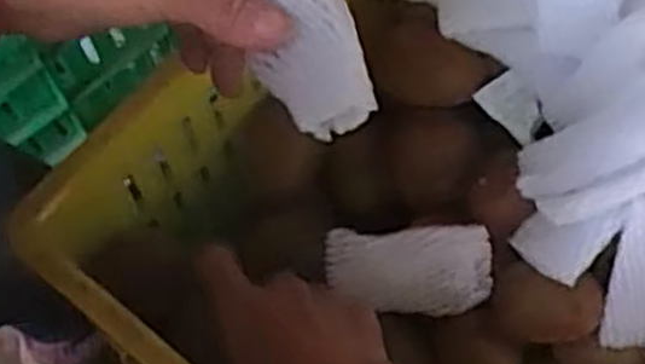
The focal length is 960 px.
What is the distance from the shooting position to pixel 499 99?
55.4cm

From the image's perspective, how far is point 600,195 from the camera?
465 millimetres

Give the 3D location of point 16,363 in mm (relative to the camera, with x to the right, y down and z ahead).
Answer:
(-227, 135, 730)

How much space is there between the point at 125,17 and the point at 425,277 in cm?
22.6

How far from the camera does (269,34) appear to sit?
410mm

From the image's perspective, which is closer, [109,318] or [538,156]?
[109,318]

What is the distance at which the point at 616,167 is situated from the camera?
1.512 ft

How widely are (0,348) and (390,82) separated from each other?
0.371m

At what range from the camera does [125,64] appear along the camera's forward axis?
685 millimetres

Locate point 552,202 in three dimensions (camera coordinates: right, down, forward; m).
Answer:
(0.115, 0.010, 0.473)

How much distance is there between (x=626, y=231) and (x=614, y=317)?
0.052 m

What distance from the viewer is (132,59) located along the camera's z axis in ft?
2.226

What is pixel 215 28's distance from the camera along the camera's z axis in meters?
0.404

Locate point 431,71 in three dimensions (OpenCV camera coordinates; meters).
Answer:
(0.063, -0.063, 0.544)

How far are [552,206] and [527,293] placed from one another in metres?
0.072

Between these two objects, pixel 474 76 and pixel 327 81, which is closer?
pixel 327 81

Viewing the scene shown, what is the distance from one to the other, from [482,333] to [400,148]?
0.380 feet

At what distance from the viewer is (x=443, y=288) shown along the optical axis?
20.81 inches

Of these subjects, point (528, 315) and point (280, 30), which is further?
point (528, 315)

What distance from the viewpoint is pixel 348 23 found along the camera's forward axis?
40.1cm

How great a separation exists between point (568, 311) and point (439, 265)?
0.074 m
